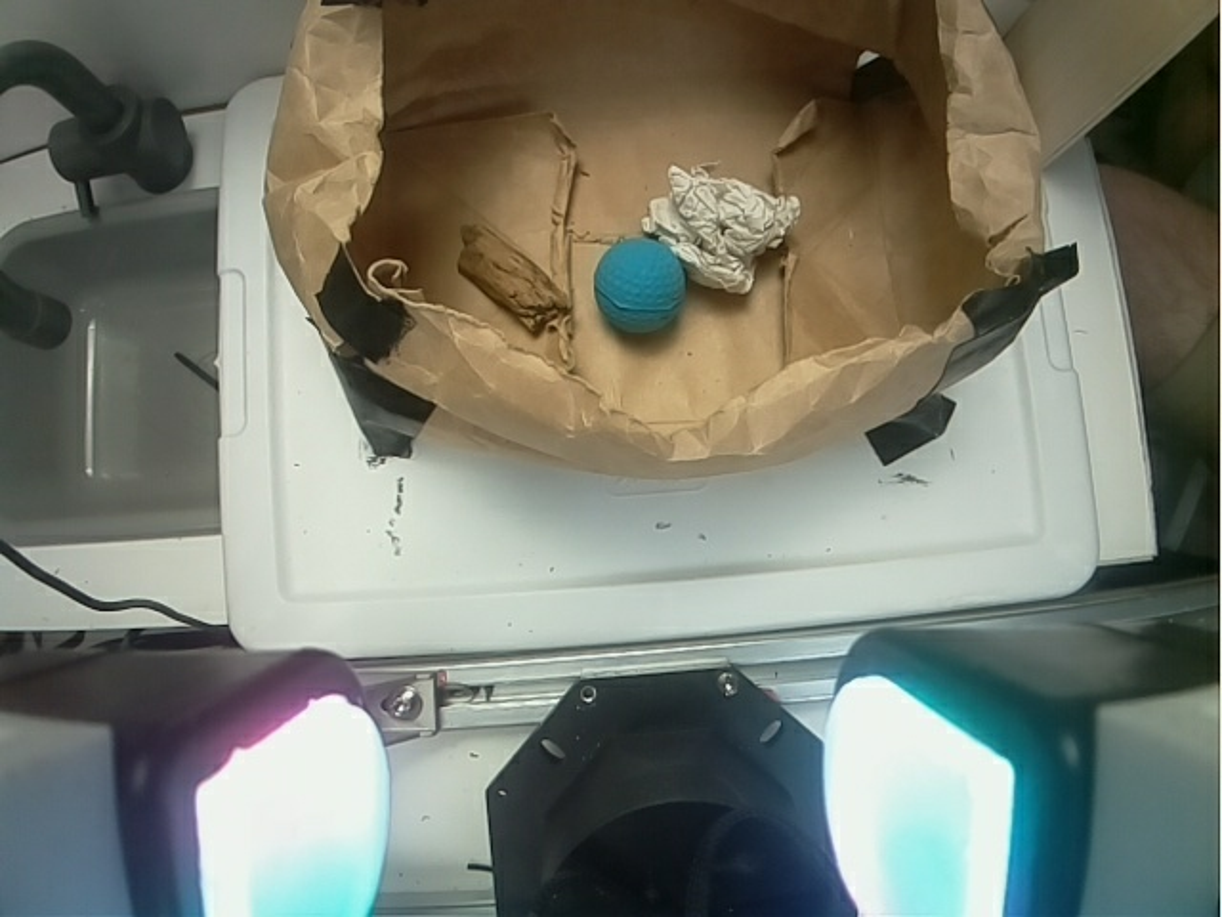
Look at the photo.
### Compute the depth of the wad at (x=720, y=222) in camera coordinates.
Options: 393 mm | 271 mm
271 mm

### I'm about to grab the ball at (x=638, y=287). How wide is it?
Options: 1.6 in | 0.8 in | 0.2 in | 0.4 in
1.6 in

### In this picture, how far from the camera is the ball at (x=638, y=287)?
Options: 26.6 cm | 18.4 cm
26.6 cm

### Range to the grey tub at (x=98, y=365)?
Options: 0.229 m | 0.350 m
0.350 m

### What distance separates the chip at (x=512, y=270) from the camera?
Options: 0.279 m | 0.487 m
0.279 m

